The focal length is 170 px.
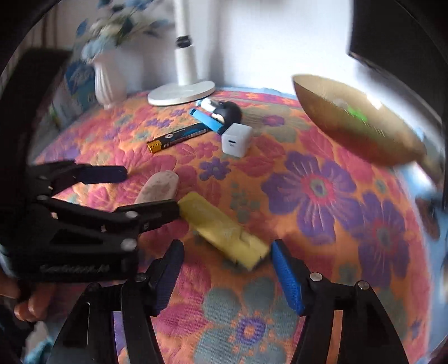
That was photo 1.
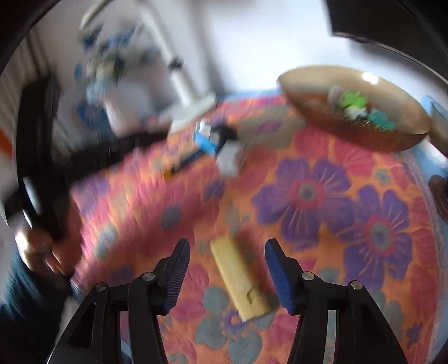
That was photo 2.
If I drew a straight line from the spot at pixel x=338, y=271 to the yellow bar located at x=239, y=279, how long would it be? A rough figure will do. Roughly 9 centimetres.
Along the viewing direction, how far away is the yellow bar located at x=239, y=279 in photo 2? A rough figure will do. Roughly 13 centimetres.
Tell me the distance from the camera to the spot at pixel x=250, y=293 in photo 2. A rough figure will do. Roughly 12 centimetres.
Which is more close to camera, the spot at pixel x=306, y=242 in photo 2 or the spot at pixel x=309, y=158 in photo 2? The spot at pixel x=306, y=242 in photo 2.
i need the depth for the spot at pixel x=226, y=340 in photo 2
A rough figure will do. Roughly 10 centimetres.
